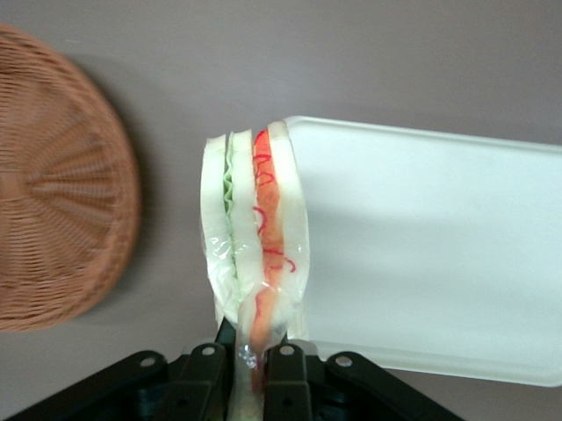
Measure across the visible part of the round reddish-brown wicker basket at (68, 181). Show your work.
True size ≈ 24.1 cm
Edges: (69, 62), (69, 318)
Apparent size = 318 − 62 = 256 px
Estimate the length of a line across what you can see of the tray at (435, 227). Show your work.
True size ≈ 26.9 cm
Edges: (410, 369), (437, 132)
Apparent size = √((437 − 410)² + (369 − 132)²) = 239 px
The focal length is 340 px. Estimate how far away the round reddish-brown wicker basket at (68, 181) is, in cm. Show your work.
Distance = focal length × true size ÷ apparent size = 340 × 24.1 ÷ 256 = 32.0 cm
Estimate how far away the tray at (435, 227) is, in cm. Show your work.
Distance = focal length × true size ÷ apparent size = 340 × 26.9 ÷ 239 = 38.3 cm
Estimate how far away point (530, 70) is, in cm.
33.2
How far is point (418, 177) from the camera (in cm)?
35.4
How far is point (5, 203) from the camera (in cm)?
36.1
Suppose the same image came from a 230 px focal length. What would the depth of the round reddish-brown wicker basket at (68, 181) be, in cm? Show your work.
Distance = focal length × true size ÷ apparent size = 230 × 24.1 ÷ 256 = 21.7 cm
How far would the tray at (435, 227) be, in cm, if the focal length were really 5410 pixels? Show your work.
Distance = focal length × true size ÷ apparent size = 5410 × 26.9 ÷ 239 = 608.9 cm
